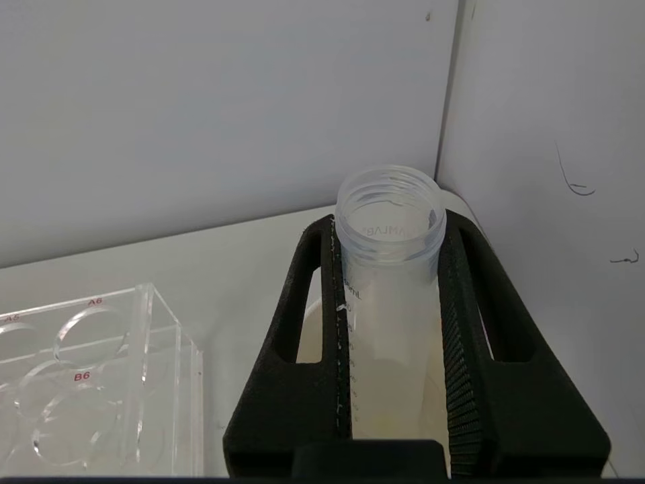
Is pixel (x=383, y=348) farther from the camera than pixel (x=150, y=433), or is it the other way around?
pixel (x=150, y=433)
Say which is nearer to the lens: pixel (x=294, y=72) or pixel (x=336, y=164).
pixel (x=294, y=72)
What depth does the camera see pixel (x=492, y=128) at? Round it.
25 centimetres
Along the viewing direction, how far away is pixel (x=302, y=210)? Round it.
35 centimetres
